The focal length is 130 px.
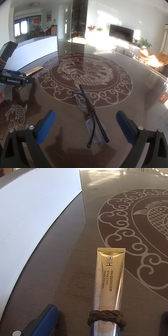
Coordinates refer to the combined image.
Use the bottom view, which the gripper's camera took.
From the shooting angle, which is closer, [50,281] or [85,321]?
[85,321]

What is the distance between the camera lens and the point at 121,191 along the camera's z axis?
0.278 meters

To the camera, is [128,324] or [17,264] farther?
[17,264]

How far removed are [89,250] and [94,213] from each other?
0.088 metres

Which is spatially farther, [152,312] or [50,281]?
[50,281]

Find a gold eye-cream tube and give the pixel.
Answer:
(107, 291)

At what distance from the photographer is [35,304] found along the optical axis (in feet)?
0.418

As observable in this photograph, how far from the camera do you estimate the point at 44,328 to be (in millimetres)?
83

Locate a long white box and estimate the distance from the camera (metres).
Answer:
(8, 223), 0.126 metres

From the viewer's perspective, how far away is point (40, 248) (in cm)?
18.4

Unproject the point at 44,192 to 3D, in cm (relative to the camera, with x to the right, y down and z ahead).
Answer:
(-6.2, -8.7, 17.4)

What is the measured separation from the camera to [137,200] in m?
0.242

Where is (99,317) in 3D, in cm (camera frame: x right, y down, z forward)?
(1.0, 4.7, 8.6)

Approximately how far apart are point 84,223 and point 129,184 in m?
0.214

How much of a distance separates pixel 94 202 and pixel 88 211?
3.9 cm

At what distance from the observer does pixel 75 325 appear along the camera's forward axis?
10.6 centimetres

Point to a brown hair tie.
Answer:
(106,317)

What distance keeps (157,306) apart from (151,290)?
17 mm

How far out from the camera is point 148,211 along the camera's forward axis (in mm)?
208

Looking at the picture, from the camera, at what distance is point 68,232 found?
19.7 centimetres
